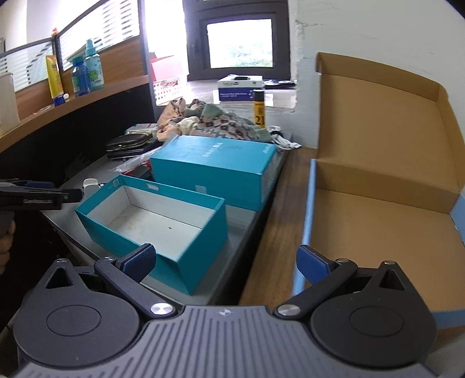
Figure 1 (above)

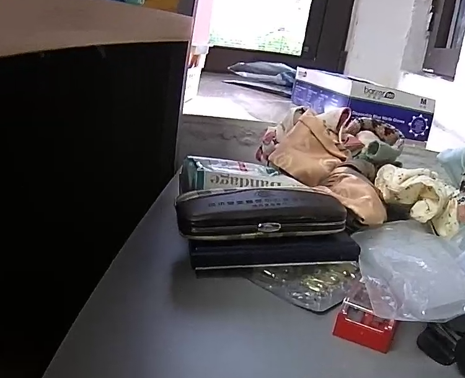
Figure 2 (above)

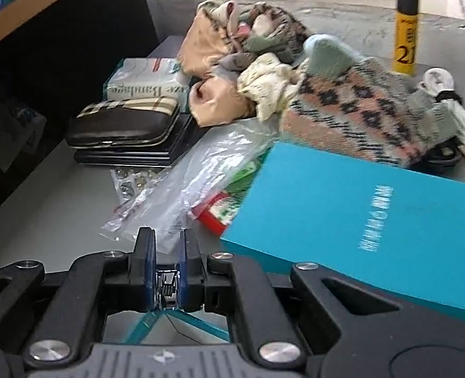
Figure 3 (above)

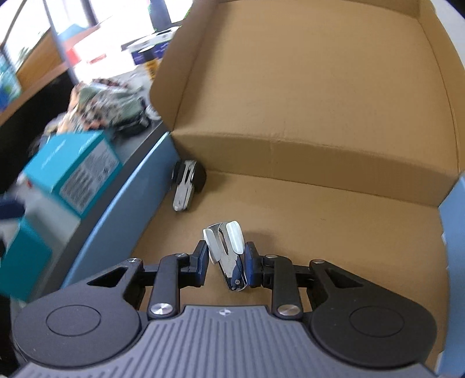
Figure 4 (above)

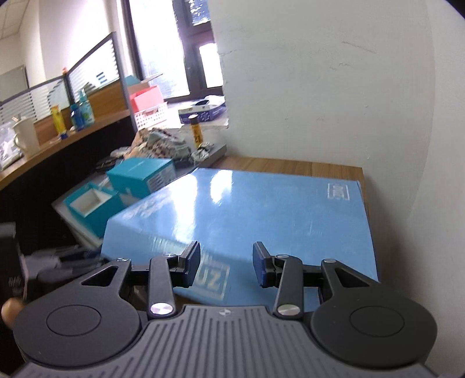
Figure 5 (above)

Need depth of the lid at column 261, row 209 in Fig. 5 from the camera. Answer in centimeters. 31.4
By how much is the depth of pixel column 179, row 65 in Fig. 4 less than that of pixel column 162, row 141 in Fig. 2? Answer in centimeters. 28.4
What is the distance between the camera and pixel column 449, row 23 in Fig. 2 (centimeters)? 104.4
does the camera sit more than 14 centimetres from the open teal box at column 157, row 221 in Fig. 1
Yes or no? Yes
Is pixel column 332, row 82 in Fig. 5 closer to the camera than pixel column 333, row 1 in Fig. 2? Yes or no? Yes
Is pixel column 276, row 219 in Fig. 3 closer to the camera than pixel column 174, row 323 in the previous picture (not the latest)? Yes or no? No
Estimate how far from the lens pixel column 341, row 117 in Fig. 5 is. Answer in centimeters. 45.6
